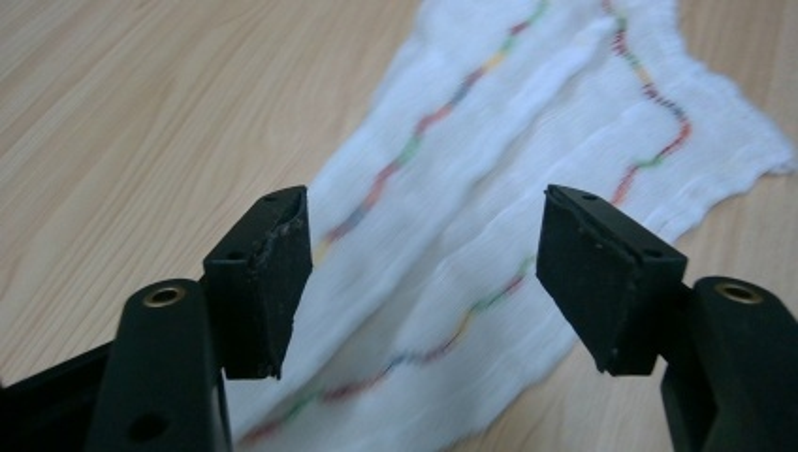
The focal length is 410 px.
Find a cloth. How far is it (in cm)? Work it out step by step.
Location: (554, 142)
Opposite edges: (367, 119), (563, 353)
Size in the image = sqrt((563 - 367)**2 + (353 - 119)**2) = 305 px
Physical size ~ 13.0 cm
Distance = focal length * physical size / size in the image = 410 * 13.0 / 305 = 17.5 cm
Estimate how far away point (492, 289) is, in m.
0.154
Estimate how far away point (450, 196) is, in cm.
17.3
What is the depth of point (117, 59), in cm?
23.4
